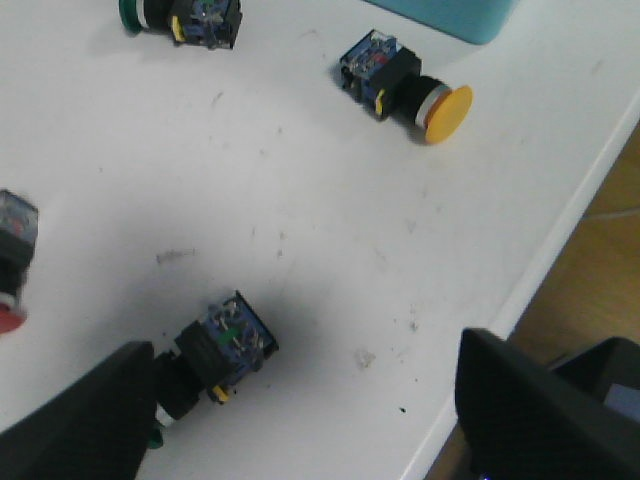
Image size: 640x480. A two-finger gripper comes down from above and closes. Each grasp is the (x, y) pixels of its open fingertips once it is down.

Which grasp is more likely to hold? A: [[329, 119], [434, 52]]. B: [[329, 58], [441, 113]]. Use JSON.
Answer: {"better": "A", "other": "finger_hits_object"}

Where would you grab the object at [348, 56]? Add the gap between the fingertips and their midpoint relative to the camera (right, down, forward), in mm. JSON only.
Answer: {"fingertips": [[367, 129], [428, 69]], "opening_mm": 60, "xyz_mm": [50, -76, 312]}

